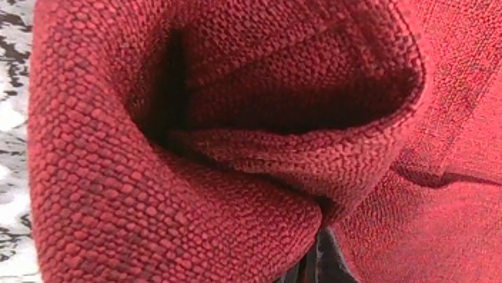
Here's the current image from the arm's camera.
The dark red napkin at (445,43) is how far from the camera (centimeters)? Format: JSON
Answer:
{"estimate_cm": 14.9}
In order to align with the dark red napkin at (445,43), should the arm translate left or right? Format: JSON
Answer:
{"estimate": "right"}
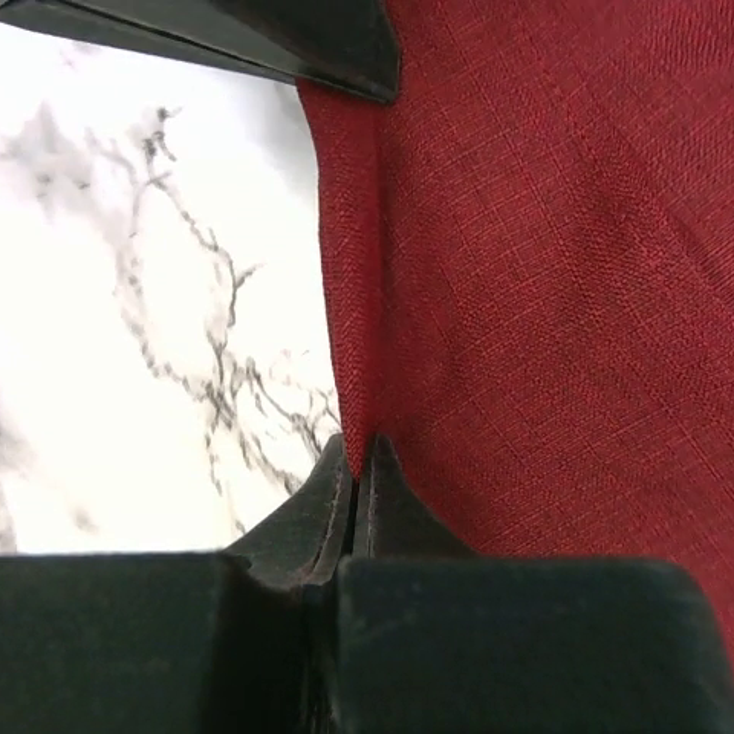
The dark red napkin at (600,230) is how far from the camera (centimeters)? Format: JSON
Answer:
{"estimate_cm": 13.9}
In order to align with the dark red napkin at (600,230), should the arm translate left or right? Format: JSON
Answer:
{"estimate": "right"}
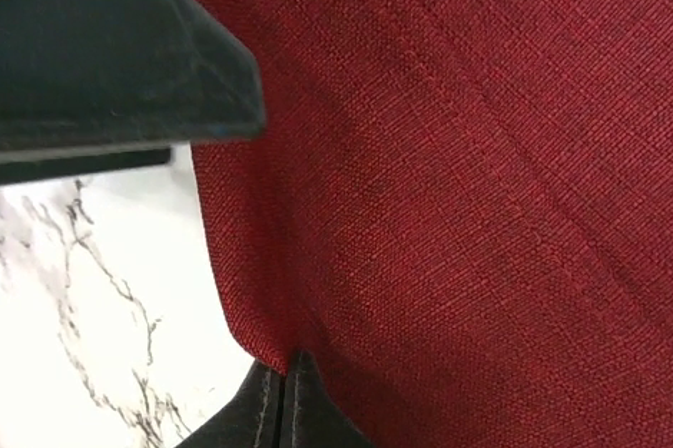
The cloth at (494,205) is how far from the camera (centimeters)? Format: JSON
Answer:
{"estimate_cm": 12.5}
In order to align with the cloth at (494,205), should the arm translate left or right? Format: JSON
Answer:
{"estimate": "right"}
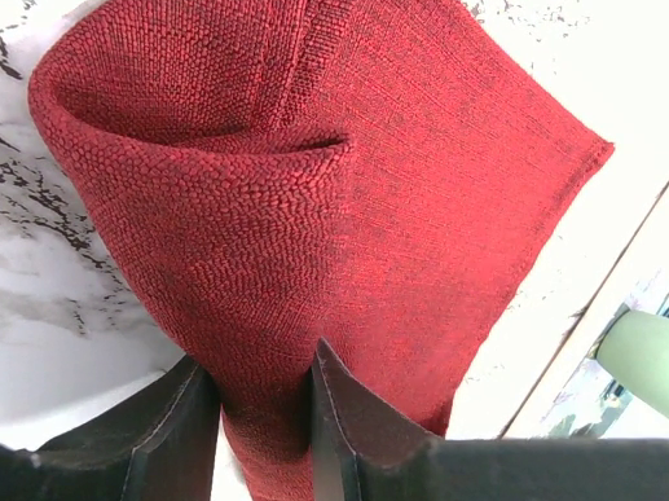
The dark red napkin at (265,136) is how far from the camera (centimeters)? Format: JSON
Answer:
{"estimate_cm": 12.2}
